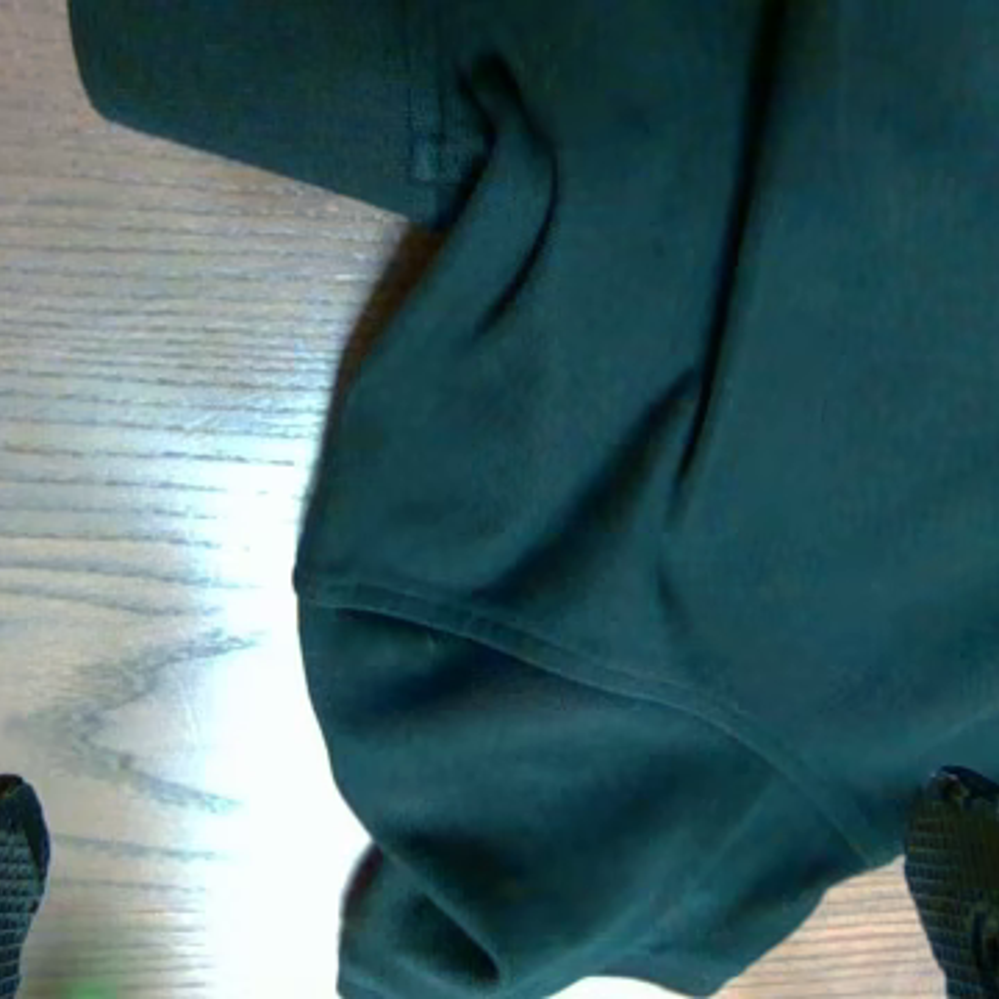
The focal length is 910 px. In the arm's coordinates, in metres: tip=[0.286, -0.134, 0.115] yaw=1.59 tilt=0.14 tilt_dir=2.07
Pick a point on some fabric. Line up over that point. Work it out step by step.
Fabric: at (839, 495)
Where the gripper would land: (409, 443)
Gap right in the image ≈ 0.109 m
Gap up in the image ≈ -0.018 m
Image right, in the arm's axes = (cos(yaw), sin(yaw)) = (cos(1.59), sin(1.59)) = (-0.019, 1.000)
Image up, in the arm's axes = (-sin(yaw), cos(yaw)) = (-1.000, -0.019)
Move = gap right × image right + gap up × image up = 0.109 × (-0.019, 1.000) + (-0.018) × (-1.000, -0.019) = (0.016, 0.109) m
Target = tip + move = (0.286, -0.134) + (0.016, 0.109) = (0.302, -0.025) m
Length of the move = √(0.016² + 0.109²) = 0.110 m
Lined up before the move (within 0.02 m)? 0.110 ≥ 0.02, so no
